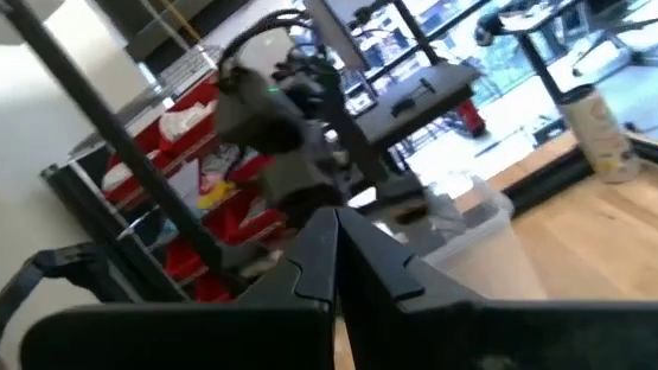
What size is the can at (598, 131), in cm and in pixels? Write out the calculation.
Physical span ≈ 16.4 cm
Edges: (575, 89), (625, 180)
Apparent span = √((625 - 575)² + (180 - 89)²) = 104 px
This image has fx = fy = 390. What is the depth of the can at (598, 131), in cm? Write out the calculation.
Distance = focal length × physical span / apparent span = 390 × 16.4 / 104 = 61.5 cm
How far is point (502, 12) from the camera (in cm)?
255.2
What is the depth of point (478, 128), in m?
3.060
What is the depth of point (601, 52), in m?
3.042
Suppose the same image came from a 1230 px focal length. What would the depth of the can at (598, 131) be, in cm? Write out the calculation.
Distance = focal length × physical span / apparent span = 1230 × 16.4 / 104 = 194.0 cm
